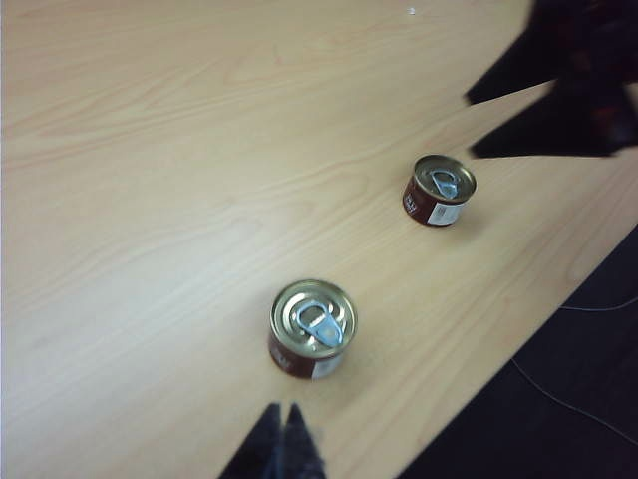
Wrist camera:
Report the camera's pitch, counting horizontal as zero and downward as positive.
About 50°.

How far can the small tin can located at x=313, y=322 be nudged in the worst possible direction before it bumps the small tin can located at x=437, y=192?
About 129 millimeters.

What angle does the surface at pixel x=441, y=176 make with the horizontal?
About 4°.

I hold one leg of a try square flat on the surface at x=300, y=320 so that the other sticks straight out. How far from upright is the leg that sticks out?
About 5°.

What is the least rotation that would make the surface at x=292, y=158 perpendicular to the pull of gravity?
About 0°.

